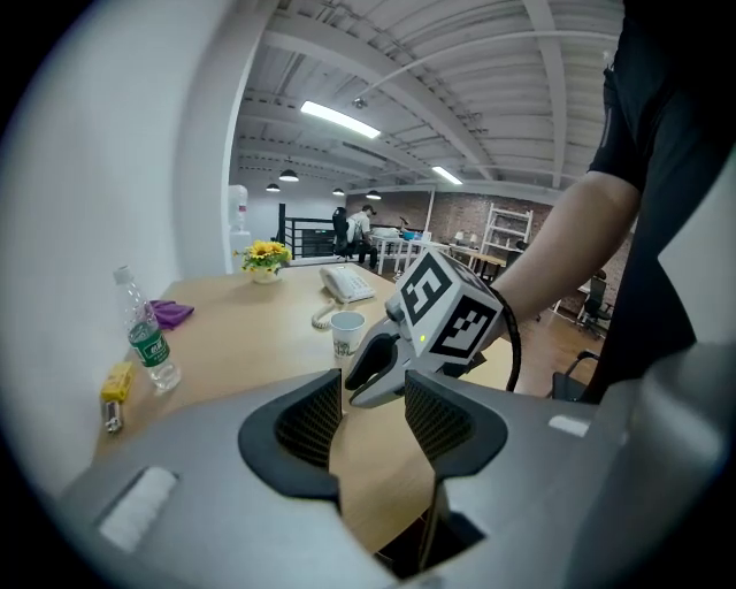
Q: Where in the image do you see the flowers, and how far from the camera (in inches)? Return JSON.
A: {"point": [263, 257], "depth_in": 23.8}
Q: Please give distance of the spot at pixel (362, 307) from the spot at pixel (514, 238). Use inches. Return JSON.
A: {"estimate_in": 192.9}
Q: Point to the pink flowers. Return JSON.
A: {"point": null}
